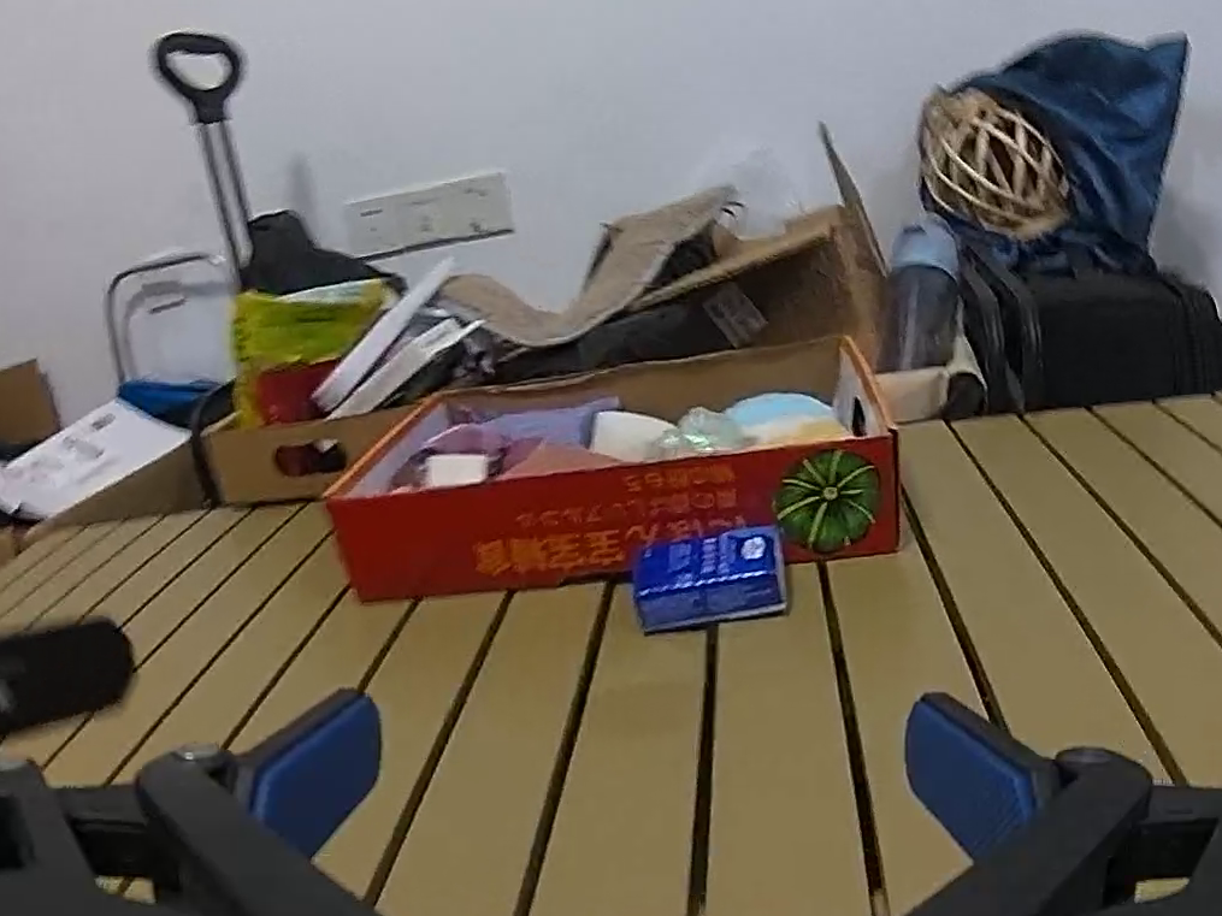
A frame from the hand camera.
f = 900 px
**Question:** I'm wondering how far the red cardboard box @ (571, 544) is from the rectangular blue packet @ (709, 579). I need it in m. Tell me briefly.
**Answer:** ~0.094 meters

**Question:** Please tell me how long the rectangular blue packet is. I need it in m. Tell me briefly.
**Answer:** Approximately 0.076 meters.

